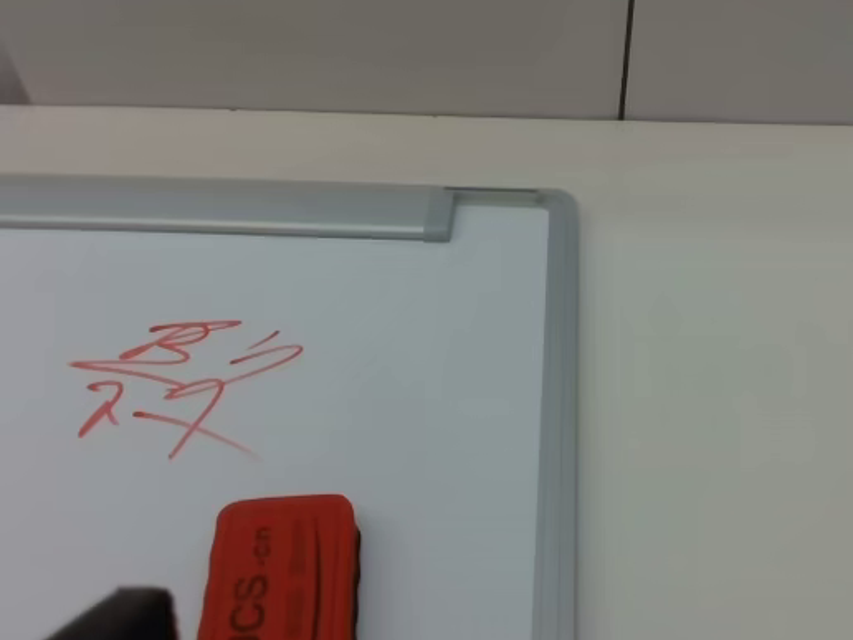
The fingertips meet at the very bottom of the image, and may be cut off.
[request] fingertip offset to the eraser @ (271, 625) in gripper frame?
[reply] 0.096 metres to the left, 0.166 metres down and 0.224 metres forward to reach the eraser @ (271, 625).
